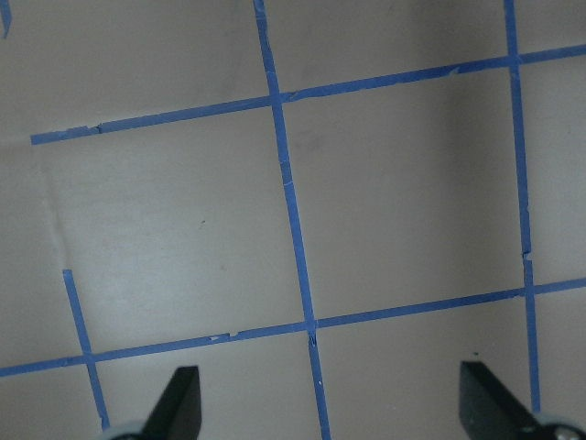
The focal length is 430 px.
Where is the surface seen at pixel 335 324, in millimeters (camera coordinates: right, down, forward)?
(44, 114, 464)

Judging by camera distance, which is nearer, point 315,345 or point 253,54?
point 253,54

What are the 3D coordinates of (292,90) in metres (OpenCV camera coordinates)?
(-0.002, -0.128, 0.421)

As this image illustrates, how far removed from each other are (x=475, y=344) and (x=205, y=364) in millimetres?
298

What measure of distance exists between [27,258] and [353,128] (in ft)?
1.203

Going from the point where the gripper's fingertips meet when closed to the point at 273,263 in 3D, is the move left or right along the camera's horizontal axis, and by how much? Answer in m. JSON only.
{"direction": "left", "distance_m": 0.035}

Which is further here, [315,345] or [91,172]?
[315,345]

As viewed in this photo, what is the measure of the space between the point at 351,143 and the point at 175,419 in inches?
13.87

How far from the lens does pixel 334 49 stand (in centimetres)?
41.5

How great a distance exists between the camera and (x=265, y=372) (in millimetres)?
473

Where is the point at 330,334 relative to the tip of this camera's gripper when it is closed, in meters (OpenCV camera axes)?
(0.027, 0.067, 0.305)

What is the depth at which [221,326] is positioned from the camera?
46.3cm

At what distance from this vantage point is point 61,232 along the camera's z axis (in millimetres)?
444

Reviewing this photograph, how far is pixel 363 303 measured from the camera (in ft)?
1.508

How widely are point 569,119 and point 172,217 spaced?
0.416 m

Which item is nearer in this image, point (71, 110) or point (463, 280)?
point (71, 110)

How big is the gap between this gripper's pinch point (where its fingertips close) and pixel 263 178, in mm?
297

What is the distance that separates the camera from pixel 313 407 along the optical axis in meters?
0.480

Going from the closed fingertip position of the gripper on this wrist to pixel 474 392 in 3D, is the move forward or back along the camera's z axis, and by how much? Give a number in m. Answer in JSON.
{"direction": "back", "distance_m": 0.028}

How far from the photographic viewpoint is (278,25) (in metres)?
0.411

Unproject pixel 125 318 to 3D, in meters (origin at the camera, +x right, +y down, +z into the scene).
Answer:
(-0.183, 0.106, 0.461)

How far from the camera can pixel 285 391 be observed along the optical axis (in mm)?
477

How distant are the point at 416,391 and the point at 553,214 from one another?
0.242 m

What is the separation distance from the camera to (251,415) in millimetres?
481
